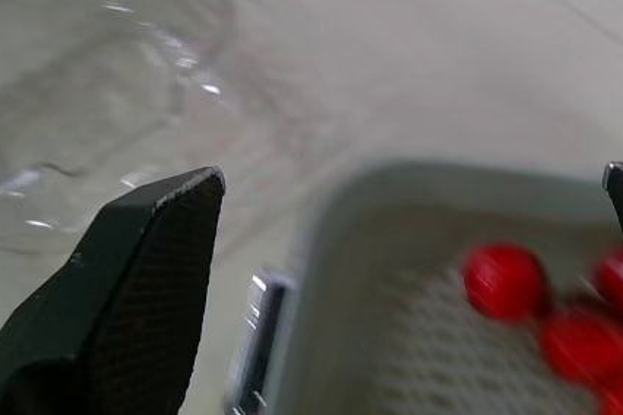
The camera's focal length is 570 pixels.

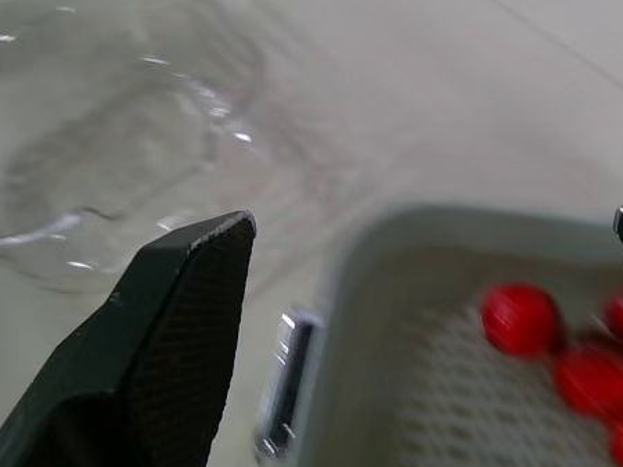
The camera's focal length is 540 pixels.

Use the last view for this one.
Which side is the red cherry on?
Right.
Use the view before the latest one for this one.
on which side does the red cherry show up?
Right.
